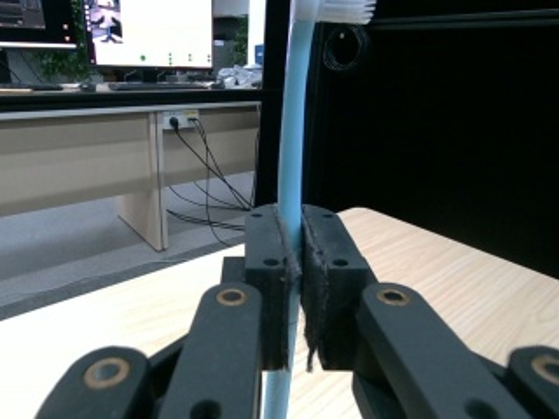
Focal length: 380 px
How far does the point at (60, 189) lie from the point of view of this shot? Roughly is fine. The point at (60, 189) sits about 58 inches away.
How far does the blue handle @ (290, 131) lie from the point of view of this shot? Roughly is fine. The blue handle @ (290, 131) sits about 4 inches away.
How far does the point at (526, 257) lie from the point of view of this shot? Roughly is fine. The point at (526, 257) sits about 42 inches away.
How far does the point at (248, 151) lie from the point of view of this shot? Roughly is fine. The point at (248, 151) sits about 77 inches away.
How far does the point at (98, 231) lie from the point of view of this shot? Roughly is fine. The point at (98, 231) sits about 81 inches away.
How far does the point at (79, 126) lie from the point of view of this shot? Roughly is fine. The point at (79, 126) sits about 56 inches away.
